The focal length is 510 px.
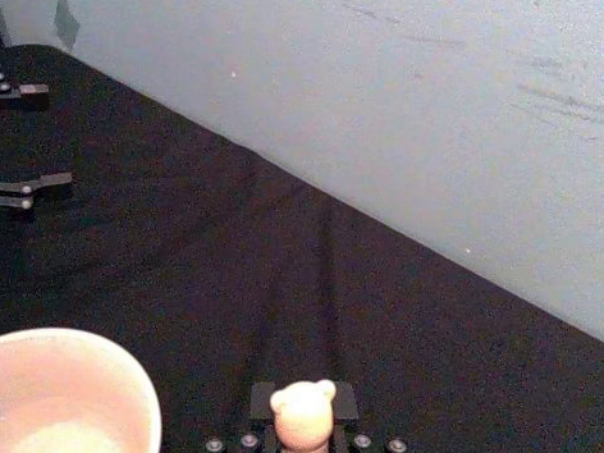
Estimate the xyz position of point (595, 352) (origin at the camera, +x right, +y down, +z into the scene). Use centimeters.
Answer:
(22.0, 9.5, 38.3)

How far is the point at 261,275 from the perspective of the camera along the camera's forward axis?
1.354 ft

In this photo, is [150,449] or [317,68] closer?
[150,449]

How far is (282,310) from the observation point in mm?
386

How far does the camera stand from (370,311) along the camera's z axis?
39.3 cm

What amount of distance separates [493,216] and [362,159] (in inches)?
4.99

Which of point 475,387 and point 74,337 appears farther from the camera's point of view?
point 475,387

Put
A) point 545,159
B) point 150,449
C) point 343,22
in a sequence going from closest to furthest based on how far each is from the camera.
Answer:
1. point 150,449
2. point 545,159
3. point 343,22

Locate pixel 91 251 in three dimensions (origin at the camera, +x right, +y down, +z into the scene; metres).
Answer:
(-0.179, 0.021, 0.418)

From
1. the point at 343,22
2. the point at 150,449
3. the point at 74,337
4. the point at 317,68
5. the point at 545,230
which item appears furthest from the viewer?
the point at 317,68

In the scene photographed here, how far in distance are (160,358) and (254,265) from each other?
11.4 centimetres

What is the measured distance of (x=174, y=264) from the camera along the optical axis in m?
0.414

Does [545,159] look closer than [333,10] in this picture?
Yes

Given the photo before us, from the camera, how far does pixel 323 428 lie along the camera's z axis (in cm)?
14.1

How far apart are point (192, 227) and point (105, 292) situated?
10.1 centimetres

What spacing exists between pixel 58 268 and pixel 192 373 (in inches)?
6.03

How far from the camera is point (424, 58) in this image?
390 mm

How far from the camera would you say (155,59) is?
60.5 centimetres

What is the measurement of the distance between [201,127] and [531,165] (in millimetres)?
364

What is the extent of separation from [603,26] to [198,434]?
0.346 metres

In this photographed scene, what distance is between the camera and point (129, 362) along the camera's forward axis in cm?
25.4

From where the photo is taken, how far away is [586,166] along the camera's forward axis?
0.352m

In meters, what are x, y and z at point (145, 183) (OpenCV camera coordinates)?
(-0.157, -0.043, 0.498)
